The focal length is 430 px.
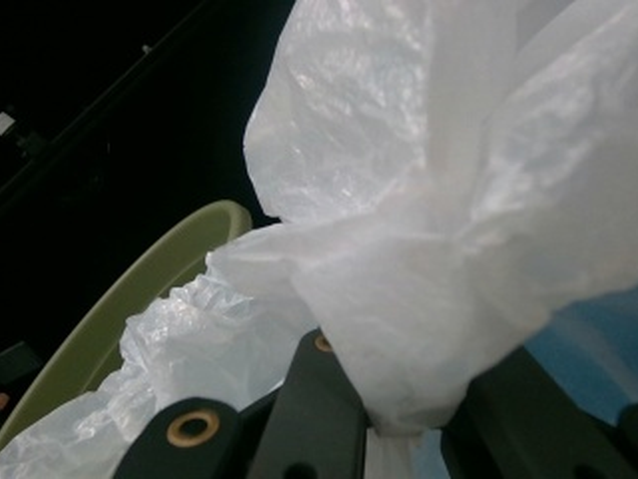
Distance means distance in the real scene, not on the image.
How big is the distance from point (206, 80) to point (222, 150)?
0.169m

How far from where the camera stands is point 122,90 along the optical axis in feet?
3.180

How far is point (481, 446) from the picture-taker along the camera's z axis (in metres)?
0.063

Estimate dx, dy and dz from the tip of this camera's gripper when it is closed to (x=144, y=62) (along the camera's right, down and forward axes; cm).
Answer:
(-40.3, -40.1, 87.2)

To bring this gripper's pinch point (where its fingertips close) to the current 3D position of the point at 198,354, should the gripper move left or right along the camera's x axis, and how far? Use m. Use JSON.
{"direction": "left", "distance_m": 0.048}

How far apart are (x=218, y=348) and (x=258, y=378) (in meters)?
0.016

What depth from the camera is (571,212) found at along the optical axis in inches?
2.37

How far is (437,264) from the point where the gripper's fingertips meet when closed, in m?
0.048

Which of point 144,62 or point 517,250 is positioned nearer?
point 517,250

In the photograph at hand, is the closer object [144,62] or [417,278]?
[417,278]

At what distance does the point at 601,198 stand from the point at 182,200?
1107mm

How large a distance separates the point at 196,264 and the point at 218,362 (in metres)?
0.214

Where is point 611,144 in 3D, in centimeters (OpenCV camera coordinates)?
(4.2, -1.4, 5.9)

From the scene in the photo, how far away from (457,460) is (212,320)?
0.080 metres

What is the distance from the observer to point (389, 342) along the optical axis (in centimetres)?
6.6

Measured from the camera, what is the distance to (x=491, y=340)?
0.210 feet

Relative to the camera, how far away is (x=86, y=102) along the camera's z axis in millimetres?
956

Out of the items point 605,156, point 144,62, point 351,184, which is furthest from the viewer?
point 144,62

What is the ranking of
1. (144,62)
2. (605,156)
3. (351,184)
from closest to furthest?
(605,156) → (351,184) → (144,62)

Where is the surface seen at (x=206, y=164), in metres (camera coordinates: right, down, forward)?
(-0.281, -0.188, 1.102)

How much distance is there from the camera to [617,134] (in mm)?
59

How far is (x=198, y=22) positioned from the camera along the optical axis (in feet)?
3.361

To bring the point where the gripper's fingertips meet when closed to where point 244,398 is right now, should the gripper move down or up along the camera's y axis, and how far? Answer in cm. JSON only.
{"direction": "down", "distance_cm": 3.4}

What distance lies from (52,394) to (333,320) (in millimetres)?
325

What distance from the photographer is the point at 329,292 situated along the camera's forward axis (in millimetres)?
70

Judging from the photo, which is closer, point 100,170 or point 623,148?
point 623,148

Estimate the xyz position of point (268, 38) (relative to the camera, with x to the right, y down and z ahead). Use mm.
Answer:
(-124, -494, 1072)
